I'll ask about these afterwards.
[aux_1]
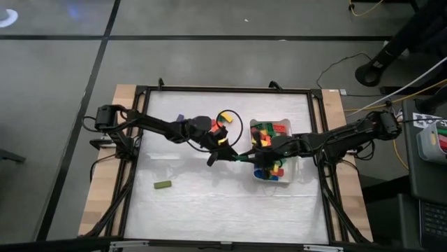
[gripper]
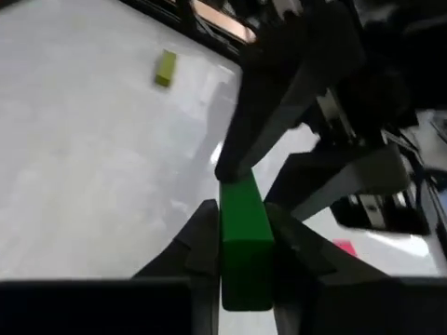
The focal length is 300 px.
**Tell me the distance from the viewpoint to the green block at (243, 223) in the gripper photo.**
~8.5 centimeters

